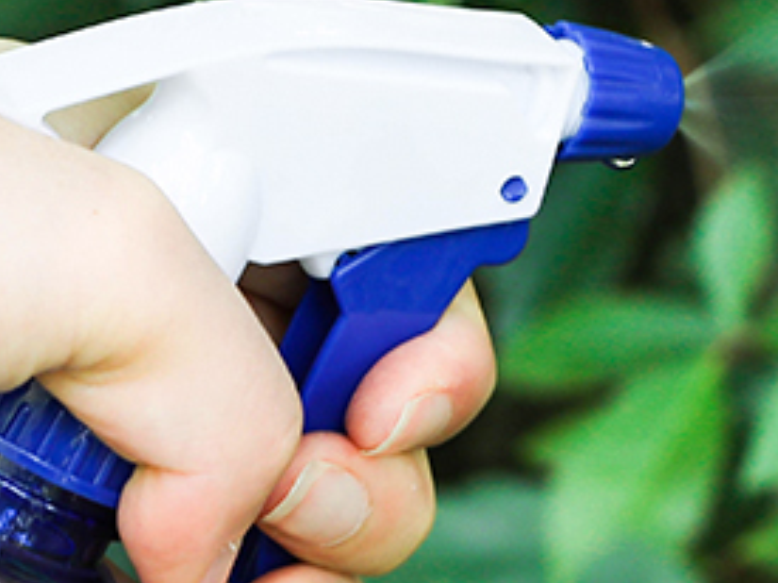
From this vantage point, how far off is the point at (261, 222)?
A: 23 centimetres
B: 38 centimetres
B: 38 centimetres
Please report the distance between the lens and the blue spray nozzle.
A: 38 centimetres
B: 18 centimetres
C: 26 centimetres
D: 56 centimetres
A: 38 centimetres
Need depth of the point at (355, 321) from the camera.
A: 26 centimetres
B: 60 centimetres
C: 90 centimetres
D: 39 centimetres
D: 39 centimetres
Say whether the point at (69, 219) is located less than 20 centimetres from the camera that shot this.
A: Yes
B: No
B: No
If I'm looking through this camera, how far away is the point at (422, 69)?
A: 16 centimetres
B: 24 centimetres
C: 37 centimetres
C: 37 centimetres
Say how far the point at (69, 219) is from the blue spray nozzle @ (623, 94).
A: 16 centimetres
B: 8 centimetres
B: 8 centimetres
